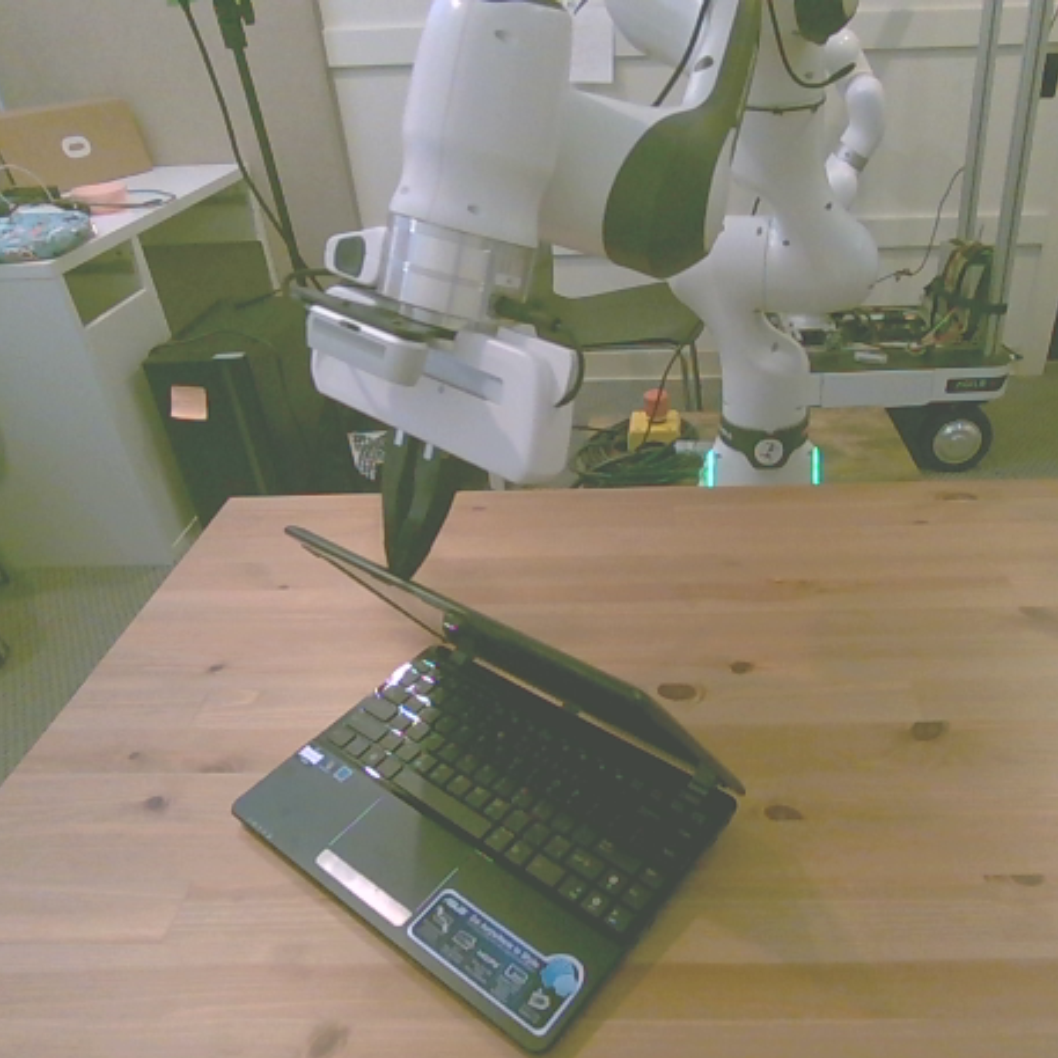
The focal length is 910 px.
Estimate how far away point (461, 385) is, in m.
0.530
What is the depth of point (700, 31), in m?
0.623
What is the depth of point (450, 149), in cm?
48.1
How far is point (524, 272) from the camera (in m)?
0.528
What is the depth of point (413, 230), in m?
0.498
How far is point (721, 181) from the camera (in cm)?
55.2
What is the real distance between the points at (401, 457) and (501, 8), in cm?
25.7
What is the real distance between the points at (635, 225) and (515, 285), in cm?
8.4
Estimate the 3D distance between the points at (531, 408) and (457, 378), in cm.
6.1
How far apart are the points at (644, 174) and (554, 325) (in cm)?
11.4
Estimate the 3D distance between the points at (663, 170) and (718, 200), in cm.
4.3
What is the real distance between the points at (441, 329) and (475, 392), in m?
0.042
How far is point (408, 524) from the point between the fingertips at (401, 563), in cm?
3.7
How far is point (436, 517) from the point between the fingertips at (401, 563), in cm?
4.3
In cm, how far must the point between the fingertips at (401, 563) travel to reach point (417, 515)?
4.7
